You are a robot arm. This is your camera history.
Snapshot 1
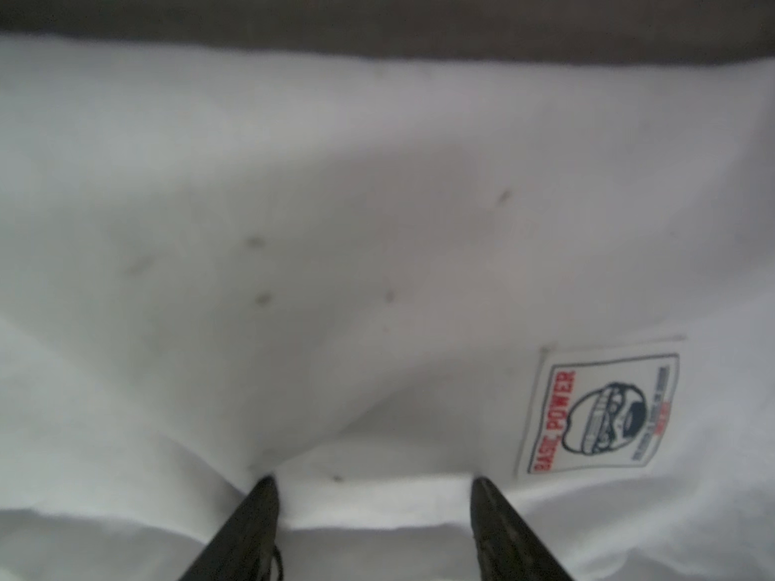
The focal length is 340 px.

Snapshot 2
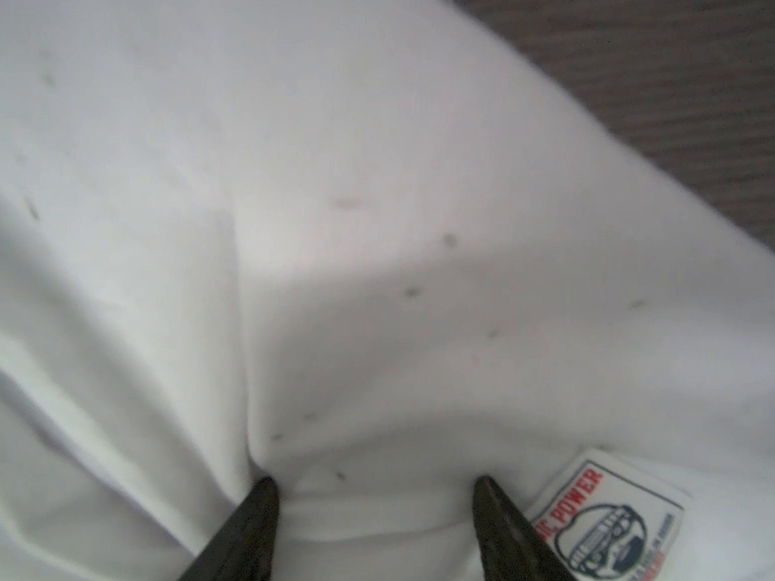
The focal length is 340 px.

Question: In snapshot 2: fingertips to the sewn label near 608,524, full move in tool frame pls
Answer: 6.0 centimetres to the right; 0.5 centimetres down; 0.5 centimetres back

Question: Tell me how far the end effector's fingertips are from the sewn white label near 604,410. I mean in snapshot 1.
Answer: 6.2 centimetres

